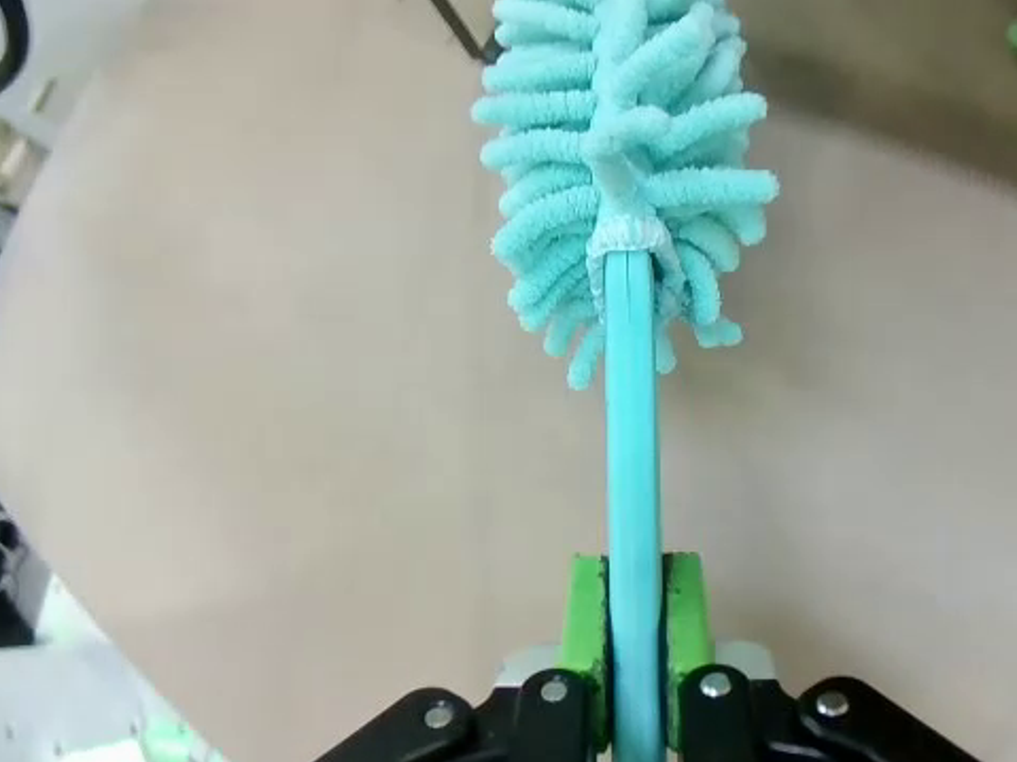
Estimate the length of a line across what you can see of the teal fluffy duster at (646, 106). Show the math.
Actual span ≈ 5.3 cm
Edges: (501, 127), (745, 92)
Apparent span = √((745 − 501)² + (127 − 92)²) = 246 px
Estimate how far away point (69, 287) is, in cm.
46.3
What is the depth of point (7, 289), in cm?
49.5
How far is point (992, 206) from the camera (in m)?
0.29
